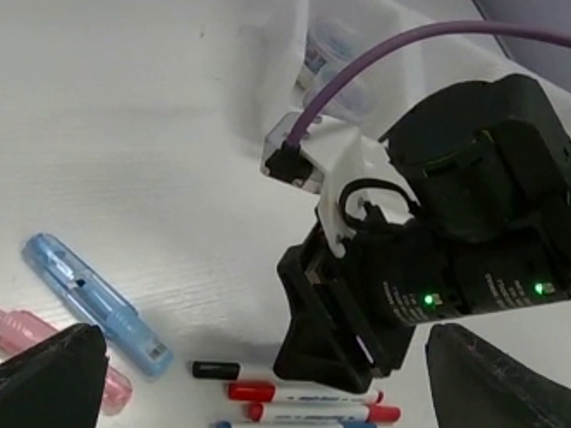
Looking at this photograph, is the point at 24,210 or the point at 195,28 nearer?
the point at 24,210

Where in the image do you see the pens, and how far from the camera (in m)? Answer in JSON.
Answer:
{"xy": [319, 416], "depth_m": 0.460}

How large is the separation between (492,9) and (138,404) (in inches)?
30.89

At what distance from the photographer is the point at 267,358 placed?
474 mm

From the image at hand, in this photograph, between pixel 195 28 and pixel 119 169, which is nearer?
pixel 119 169

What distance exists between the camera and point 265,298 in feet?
1.643

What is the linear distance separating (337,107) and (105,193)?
0.704 feet

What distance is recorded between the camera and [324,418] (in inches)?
18.18

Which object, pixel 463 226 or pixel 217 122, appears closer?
pixel 463 226

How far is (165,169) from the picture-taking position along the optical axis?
52.0 centimetres

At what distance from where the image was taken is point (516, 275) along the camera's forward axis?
12.66 inches

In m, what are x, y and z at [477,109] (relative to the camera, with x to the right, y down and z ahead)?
(0.083, -0.045, 0.293)

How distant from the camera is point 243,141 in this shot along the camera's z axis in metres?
0.577

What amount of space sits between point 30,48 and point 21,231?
0.533 feet

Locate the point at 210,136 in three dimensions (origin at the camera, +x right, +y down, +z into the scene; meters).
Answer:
(-0.062, -0.063, 0.561)

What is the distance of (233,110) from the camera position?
23.24 inches

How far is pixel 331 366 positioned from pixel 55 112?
0.274 meters

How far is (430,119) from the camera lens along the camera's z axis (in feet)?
1.010
